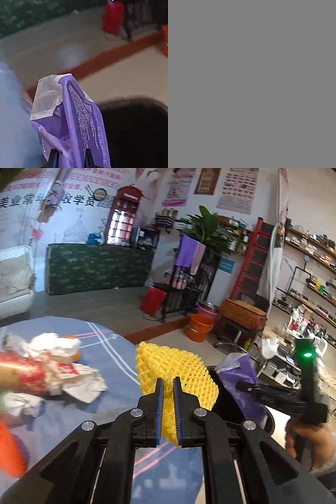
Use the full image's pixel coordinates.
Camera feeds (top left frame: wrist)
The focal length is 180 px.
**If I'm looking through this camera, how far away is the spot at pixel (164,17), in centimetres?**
175.3 centimetres

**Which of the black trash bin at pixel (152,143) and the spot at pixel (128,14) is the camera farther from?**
the spot at pixel (128,14)

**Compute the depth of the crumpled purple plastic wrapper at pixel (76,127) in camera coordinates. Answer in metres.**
0.101 metres

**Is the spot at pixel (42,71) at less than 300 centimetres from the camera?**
yes

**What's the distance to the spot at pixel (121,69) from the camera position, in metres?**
1.429 metres

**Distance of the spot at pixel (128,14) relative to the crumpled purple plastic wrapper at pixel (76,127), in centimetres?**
152.8 centimetres

